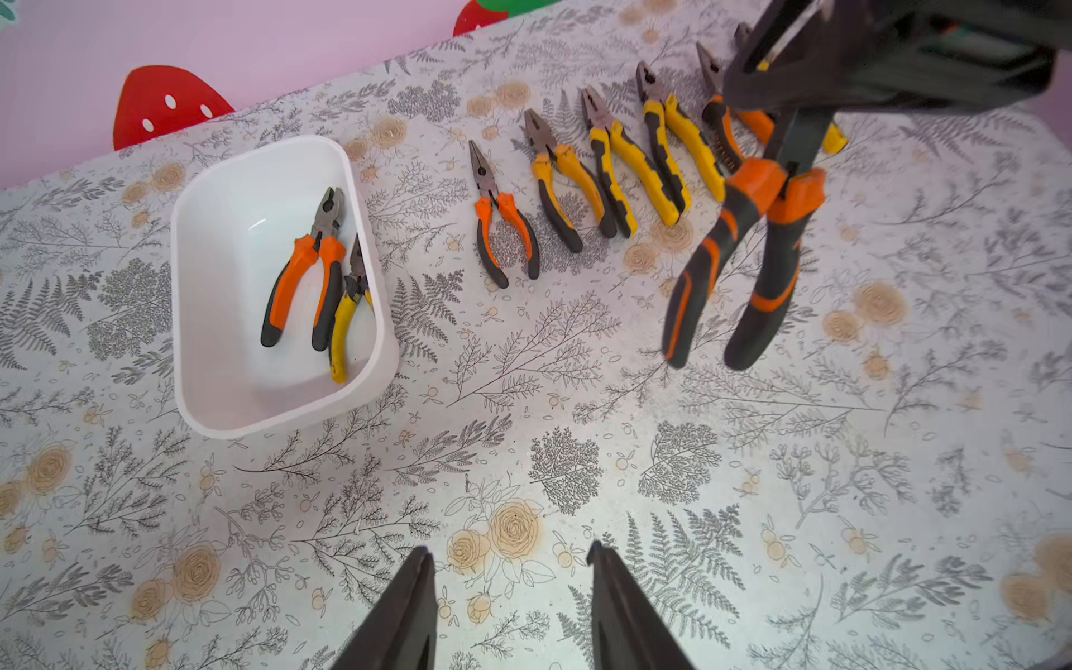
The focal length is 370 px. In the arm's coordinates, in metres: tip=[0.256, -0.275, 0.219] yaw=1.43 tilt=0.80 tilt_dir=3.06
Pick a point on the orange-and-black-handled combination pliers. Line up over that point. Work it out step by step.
Orange-and-black-handled combination pliers: at (318, 245)
Where the gripper would land: (541, 510)
Error right in the image ~ -0.207 m
Error up in the image ~ 0.221 m
Image right, in the arm's axes = (cos(yaw), sin(yaw)) = (cos(1.43), sin(1.43)) = (0.140, 0.990)
Image up, in the arm's axes = (-sin(yaw), cos(yaw)) = (-0.990, 0.140)
Move = error right * image right + error up * image up = -0.207 * (0.140, 0.990) + 0.221 * (-0.990, 0.140) = (-0.248, -0.174) m
Target = tip + move = (0.256, -0.275) + (-0.248, -0.174) = (0.008, -0.449) m
Length of the move = sqrt((-0.248)**2 + (-0.174)**2) = 0.303 m
Lined up before the move (within 0.02 m)? 0.303 >= 0.02, so no
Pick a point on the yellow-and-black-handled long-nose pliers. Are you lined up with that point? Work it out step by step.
Yellow-and-black-handled long-nose pliers: at (608, 135)
Where the gripper would land: (541, 510)
Error right in the image ~ 0.072 m
Error up in the image ~ 0.315 m
Image right, in the arm's axes = (cos(yaw), sin(yaw)) = (cos(1.43), sin(1.43)) = (0.140, 0.990)
Image up, in the arm's axes = (-sin(yaw), cos(yaw)) = (-0.990, 0.140)
Move = error right * image right + error up * image up = 0.072 * (0.140, 0.990) + 0.315 * (-0.990, 0.140) = (-0.302, 0.115) m
Target = tip + move = (0.256, -0.275) + (-0.302, 0.115) = (-0.046, -0.160) m
Length of the move = sqrt((-0.302)**2 + 0.115**2) = 0.323 m
Lined up (within 0.02 m)? 0.323 >= 0.02, so no
